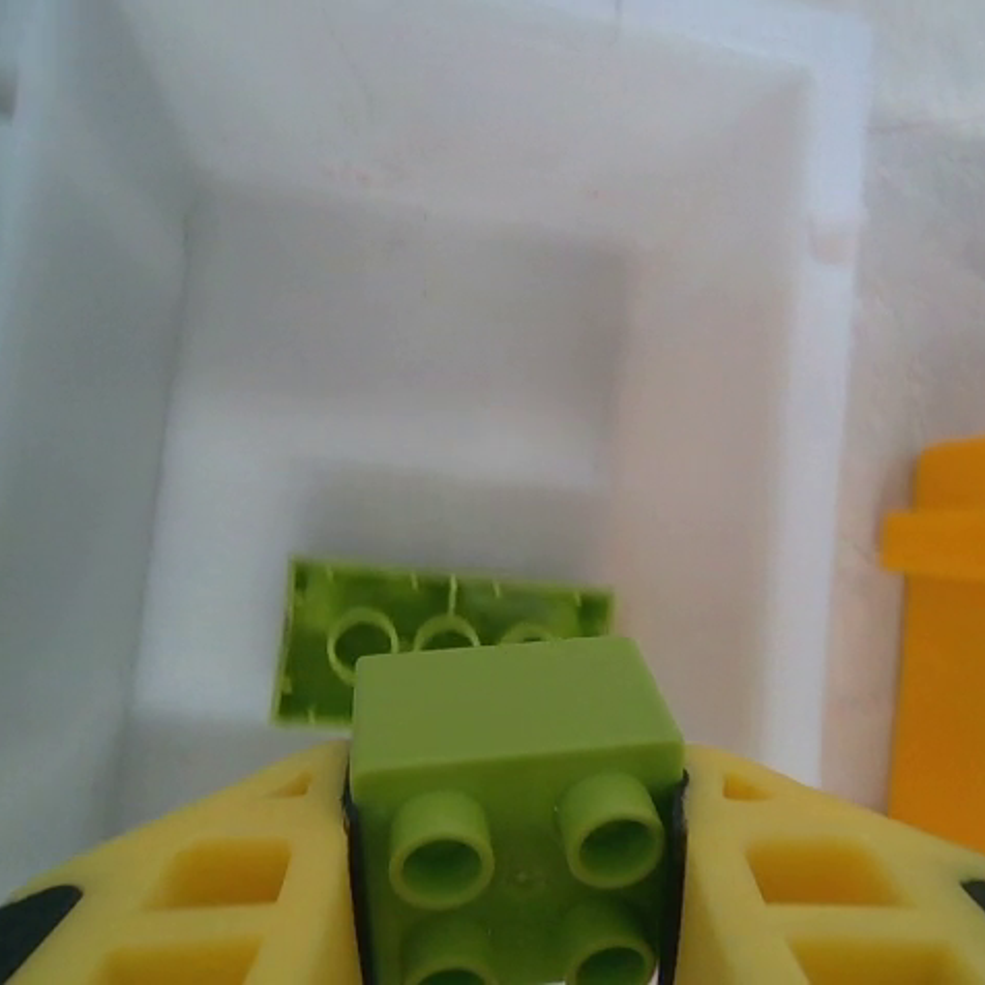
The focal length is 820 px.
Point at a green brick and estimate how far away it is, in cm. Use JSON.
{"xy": [516, 768], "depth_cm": 7.4}
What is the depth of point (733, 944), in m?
0.054
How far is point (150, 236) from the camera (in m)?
0.144
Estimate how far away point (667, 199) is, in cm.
15.5
